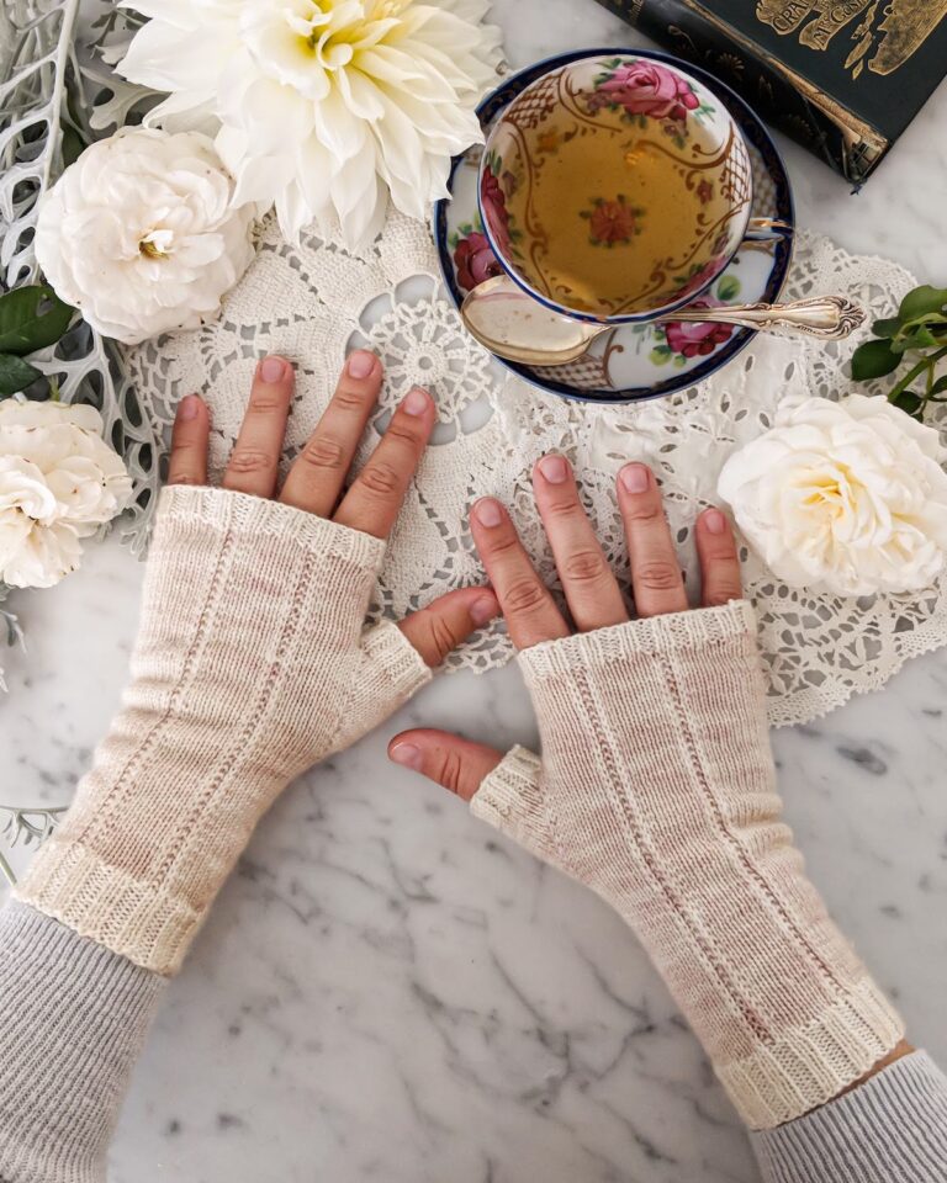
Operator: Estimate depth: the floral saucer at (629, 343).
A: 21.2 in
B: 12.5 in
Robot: A: 21.2 in
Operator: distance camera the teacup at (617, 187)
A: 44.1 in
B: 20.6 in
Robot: B: 20.6 in
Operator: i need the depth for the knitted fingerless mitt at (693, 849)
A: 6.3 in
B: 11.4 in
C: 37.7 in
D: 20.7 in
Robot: D: 20.7 in
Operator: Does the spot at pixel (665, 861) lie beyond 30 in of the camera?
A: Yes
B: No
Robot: B: No
